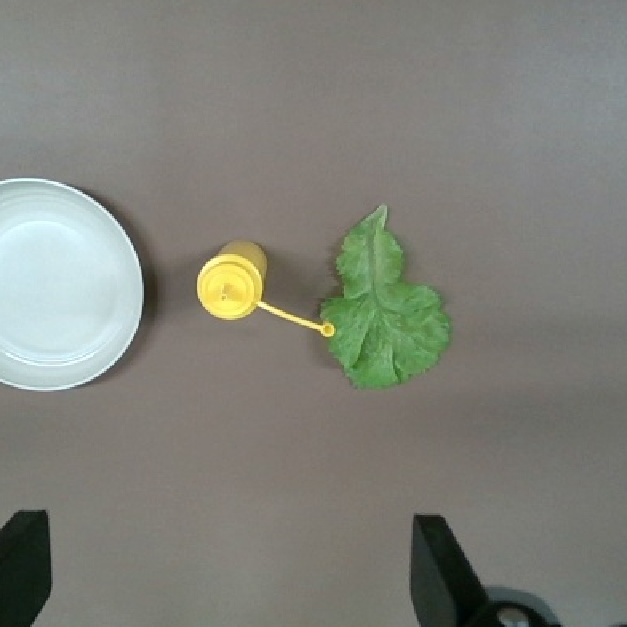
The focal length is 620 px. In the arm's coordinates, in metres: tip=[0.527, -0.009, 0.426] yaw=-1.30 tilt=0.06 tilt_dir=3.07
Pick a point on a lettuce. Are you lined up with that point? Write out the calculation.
Lettuce: pixel (383, 312)
Spot straight below the gripper: (270, 290)
Error right in the picture ≈ 0.104 m
Error up in the picture ≈ -0.019 m
Picture right, in the arm's axes = (cos(yaw), sin(yaw)) = (cos(-1.30), sin(-1.30)) = (0.267, -0.964)
Picture up, in the arm's axes = (-sin(yaw), cos(yaw)) = (0.964, 0.267)
Move = error right × picture right + error up × picture up = 0.104 × (0.267, -0.964) + (-0.019) × (0.964, 0.267) = (0.009, -0.105) m
New position = tip + move = (0.527, -0.009) + (0.009, -0.105) = (0.536, -0.114) m
Distance to move = √(0.009² + (-0.105)²) = 0.105 m
Lined up (within 0.02 m)? 0.105 ≥ 0.02, so no
